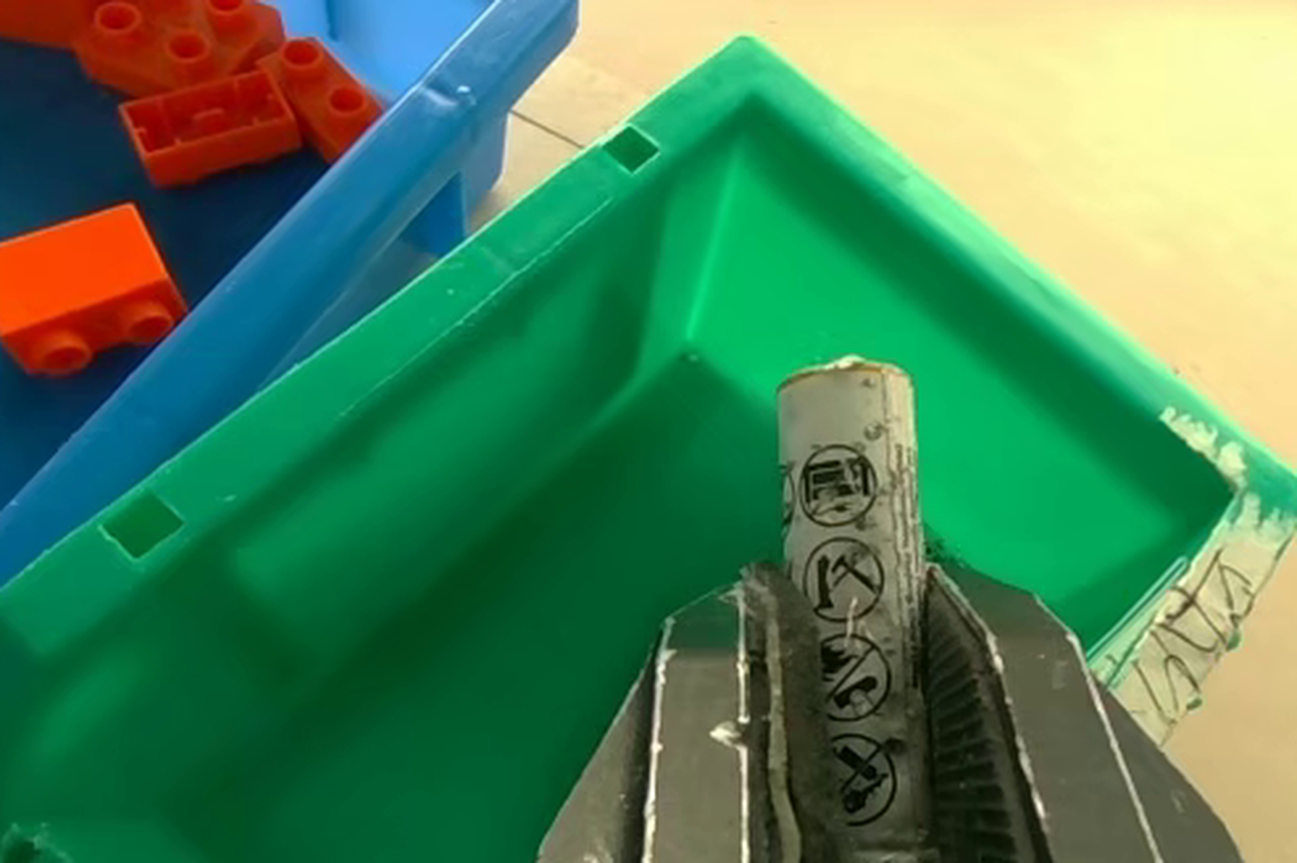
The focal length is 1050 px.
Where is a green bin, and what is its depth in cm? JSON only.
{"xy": [272, 730], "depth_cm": 17.1}
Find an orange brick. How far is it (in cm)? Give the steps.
Location: (69, 290)
Edge pixels: (51, 227), (98, 350)
Size in the image = sqrt((98 - 51)**2 + (350 - 227)**2) = 132 px
Actual size ~ 2.4 cm
Distance from the camera = focal length * actual size / size in the image = 1050 * 2.4 / 132 = 19.1 cm
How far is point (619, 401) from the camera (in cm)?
21.1
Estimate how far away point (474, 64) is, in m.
0.178
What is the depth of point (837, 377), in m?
0.101
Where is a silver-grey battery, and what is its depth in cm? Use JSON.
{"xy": [845, 414], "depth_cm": 9.9}
